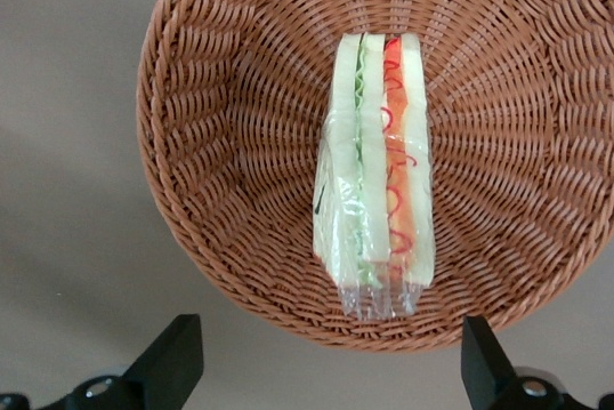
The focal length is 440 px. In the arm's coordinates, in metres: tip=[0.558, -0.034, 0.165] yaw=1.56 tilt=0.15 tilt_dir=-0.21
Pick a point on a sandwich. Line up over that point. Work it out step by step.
Sandwich: at (377, 192)
Spot straight below the gripper: (342, 275)
Gap right in the image: about 0.015 m
Gap up in the image: about 0.031 m
Image right, in the arm's axes = (cos(yaw), sin(yaw)) = (cos(1.56), sin(1.56)) = (0.011, 1.000)
Image up, in the arm's axes = (-sin(yaw), cos(yaw)) = (-1.000, 0.011)
Move = gap right * image right + gap up * image up = 0.015 * (0.011, 1.000) + 0.031 * (-1.000, 0.011) = (-0.031, 0.015) m
Goal = tip + move = (0.558, -0.034) + (-0.031, 0.015) = (0.527, -0.019) m
Length of the move = sqrt((-0.031)^2 + 0.015^2) = 0.034 m
Lined up before the move (within 0.02 m)? 0.034 >= 0.02, so no
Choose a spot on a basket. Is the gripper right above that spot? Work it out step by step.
Basket: at (548, 95)
Spot straight below the gripper: (342, 275)
Gap right in the image: about 0.125 m
Gap up in the image: about 0.064 m
Image right, in the arm's axes = (cos(yaw), sin(yaw)) = (cos(1.56), sin(1.56)) = (0.011, 1.000)
Image up, in the arm's axes = (-sin(yaw), cos(yaw)) = (-1.000, 0.011)
Move = gap right * image right + gap up * image up = 0.125 * (0.011, 1.000) + 0.064 * (-1.000, 0.011) = (-0.063, 0.126) m
Goal = tip + move = (0.558, -0.034) + (-0.063, 0.126) = (0.495, 0.092) m
Length of the move = sqrt((-0.063)^2 + 0.126^2) = 0.141 m
Lined up (within 0.02 m)? 0.141 >= 0.02, so no
